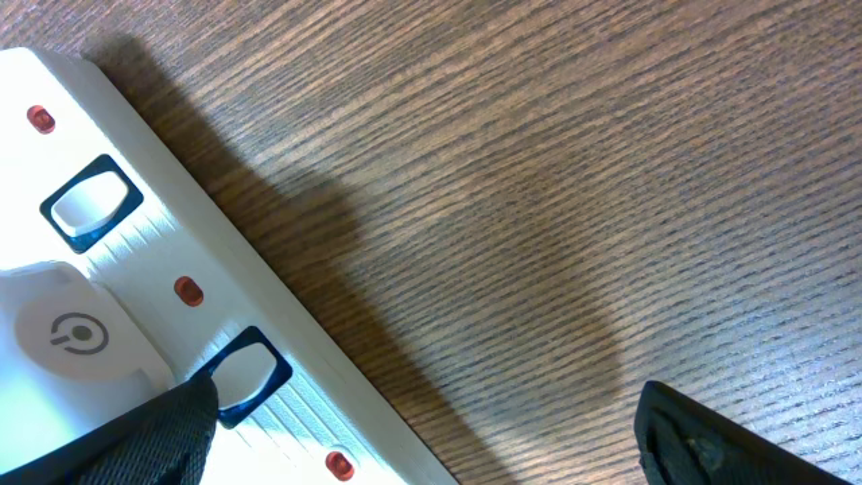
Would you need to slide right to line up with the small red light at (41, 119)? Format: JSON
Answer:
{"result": false}
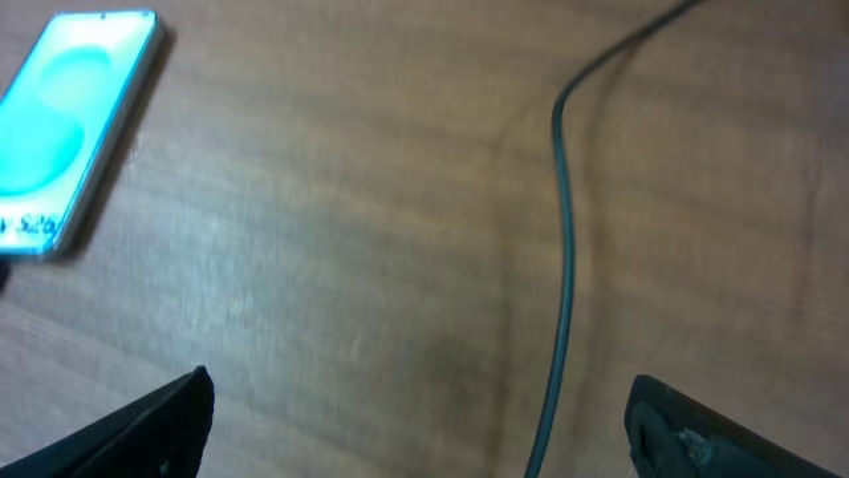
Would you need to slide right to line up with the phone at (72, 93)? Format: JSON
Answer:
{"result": false}
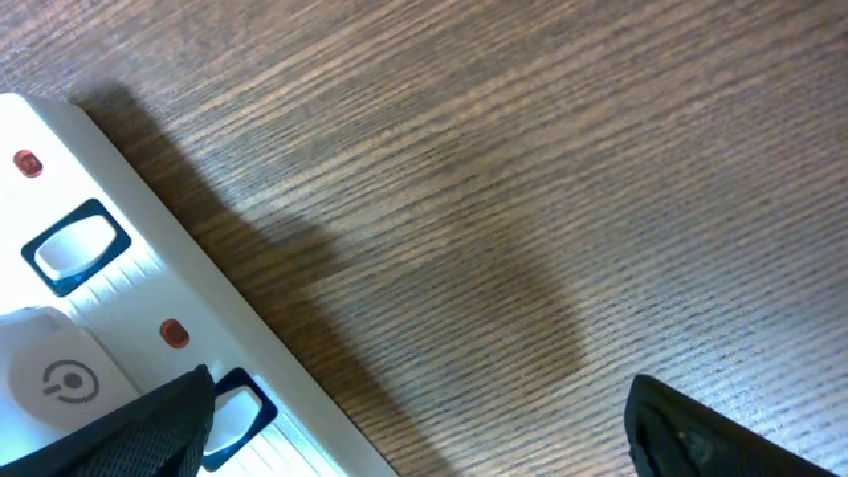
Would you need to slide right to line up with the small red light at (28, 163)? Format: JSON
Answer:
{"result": false}
